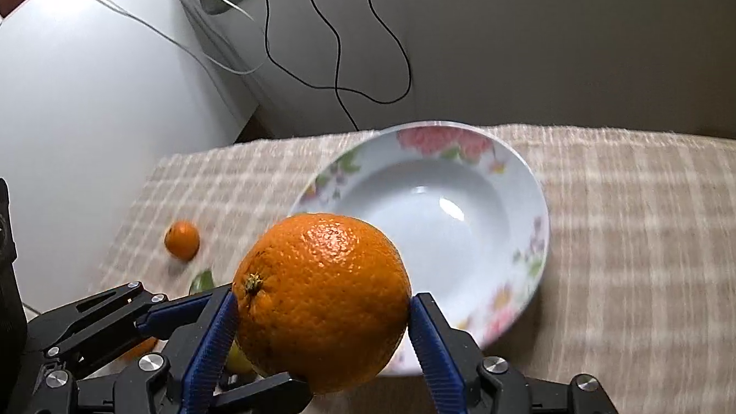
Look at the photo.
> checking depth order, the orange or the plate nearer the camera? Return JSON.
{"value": "orange"}
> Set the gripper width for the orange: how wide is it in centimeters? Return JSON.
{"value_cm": 6.5}
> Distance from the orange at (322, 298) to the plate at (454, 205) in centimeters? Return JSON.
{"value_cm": 15.4}
